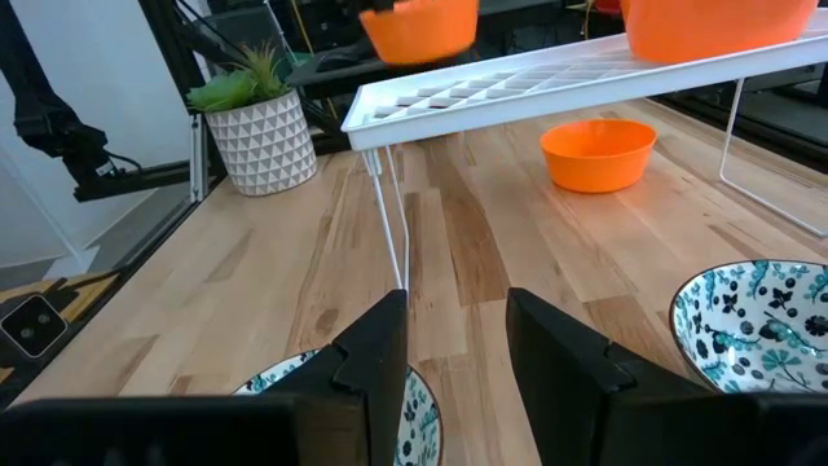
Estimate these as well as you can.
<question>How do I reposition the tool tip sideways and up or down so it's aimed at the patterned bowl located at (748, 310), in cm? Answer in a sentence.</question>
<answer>To aim the arm at the patterned bowl located at (748, 310), jog it 17.4 centimetres right and 6.7 centimetres down.</answer>
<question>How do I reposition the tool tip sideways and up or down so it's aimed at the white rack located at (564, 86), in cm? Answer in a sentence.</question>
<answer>To aim the arm at the white rack, jog it 7.7 centimetres right and 5.1 centimetres up.</answer>
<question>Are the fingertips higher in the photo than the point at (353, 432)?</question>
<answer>Yes.</answer>
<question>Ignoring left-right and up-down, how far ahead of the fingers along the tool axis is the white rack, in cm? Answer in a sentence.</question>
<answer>Looking down the gripper's axis, the fingertips are behind the white rack by 17.2 centimetres.</answer>
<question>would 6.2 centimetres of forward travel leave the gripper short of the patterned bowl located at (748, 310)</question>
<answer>Yes</answer>
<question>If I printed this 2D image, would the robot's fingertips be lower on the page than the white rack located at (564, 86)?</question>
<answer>Yes.</answer>
